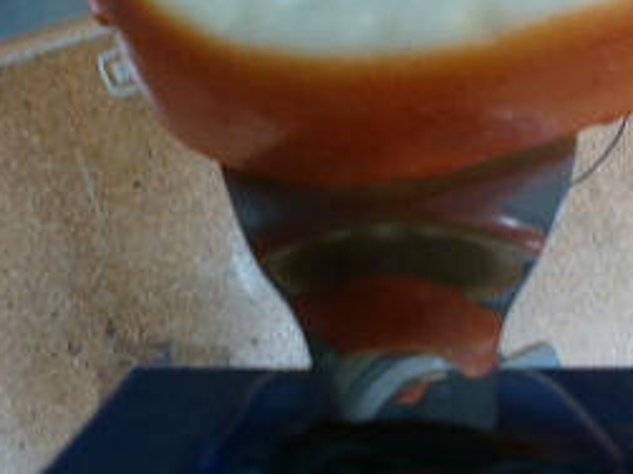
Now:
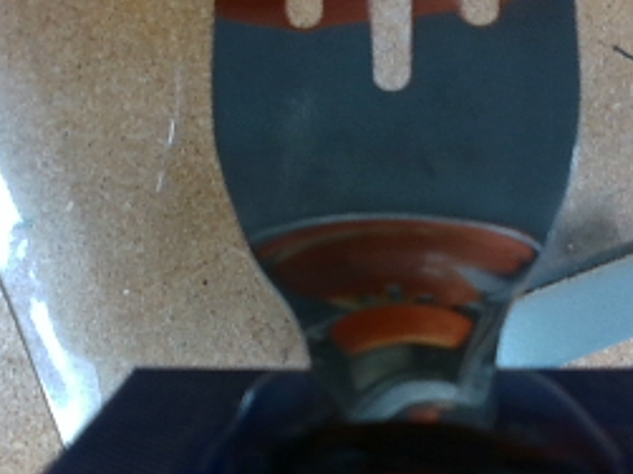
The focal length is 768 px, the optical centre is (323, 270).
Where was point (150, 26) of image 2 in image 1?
out of view
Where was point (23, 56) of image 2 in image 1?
out of view
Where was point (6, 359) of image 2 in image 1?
out of view
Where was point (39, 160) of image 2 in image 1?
out of view
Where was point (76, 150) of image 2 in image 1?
out of view
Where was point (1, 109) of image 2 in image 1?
out of view
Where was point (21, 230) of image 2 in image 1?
out of view
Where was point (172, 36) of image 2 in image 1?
out of view
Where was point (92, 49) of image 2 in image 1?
out of view
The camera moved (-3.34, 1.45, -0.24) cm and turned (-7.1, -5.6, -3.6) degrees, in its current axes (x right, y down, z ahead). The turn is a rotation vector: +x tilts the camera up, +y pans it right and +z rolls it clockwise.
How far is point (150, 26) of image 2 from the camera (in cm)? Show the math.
Match in image 1: out of view, so can't triangulate
Depth ≈ 25.9 cm
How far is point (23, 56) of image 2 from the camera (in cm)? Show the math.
Match in image 1: out of view, so can't triangulate
Depth ≈ 25.5 cm
